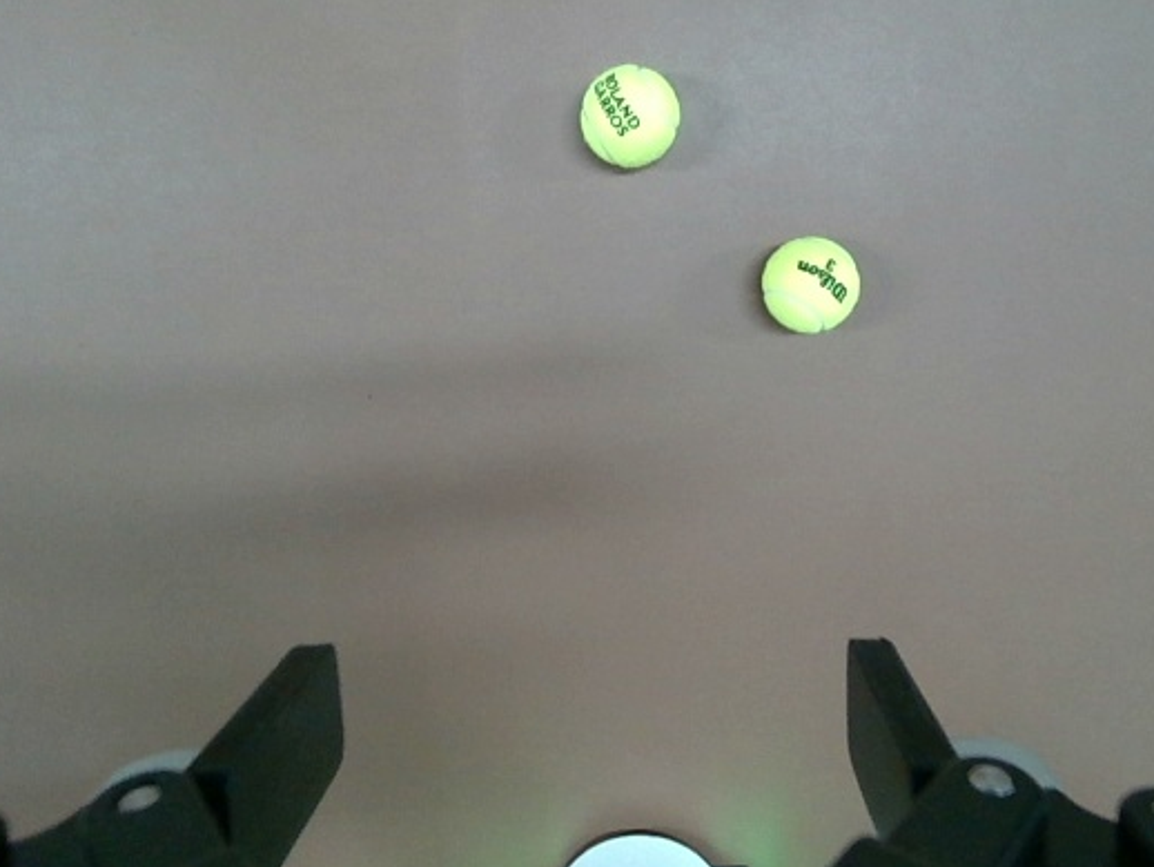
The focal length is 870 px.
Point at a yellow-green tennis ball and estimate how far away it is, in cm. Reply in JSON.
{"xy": [629, 105], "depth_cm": 56.8}
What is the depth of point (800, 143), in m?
0.628
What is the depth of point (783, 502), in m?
0.670
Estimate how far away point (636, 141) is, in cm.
57.3
